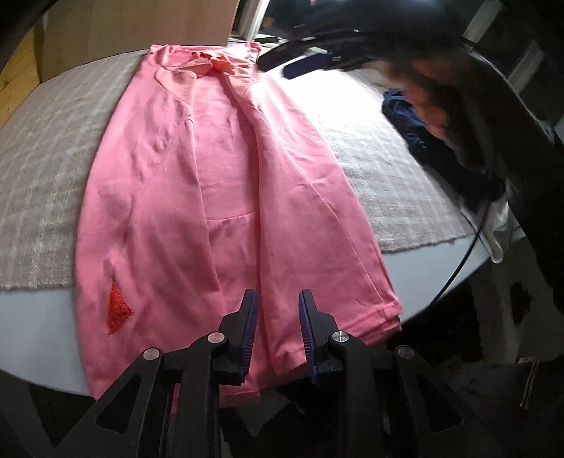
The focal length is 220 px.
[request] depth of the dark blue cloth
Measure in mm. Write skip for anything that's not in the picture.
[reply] 355 mm
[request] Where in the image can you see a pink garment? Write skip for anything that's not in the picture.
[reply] (225, 183)
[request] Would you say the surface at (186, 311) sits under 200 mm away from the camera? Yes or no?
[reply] Yes
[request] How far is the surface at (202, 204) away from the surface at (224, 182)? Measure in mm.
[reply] 29 mm
